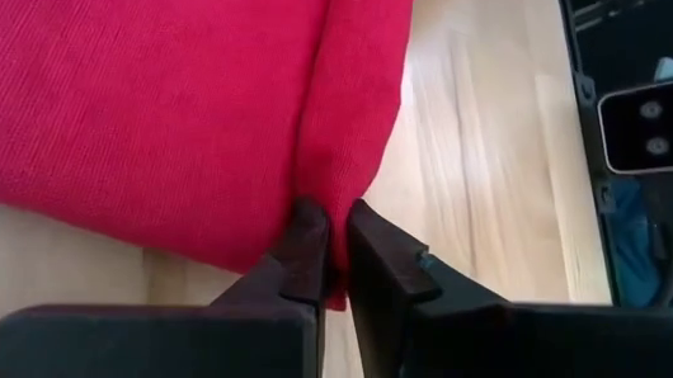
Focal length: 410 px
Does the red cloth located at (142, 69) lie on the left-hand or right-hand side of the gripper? Left
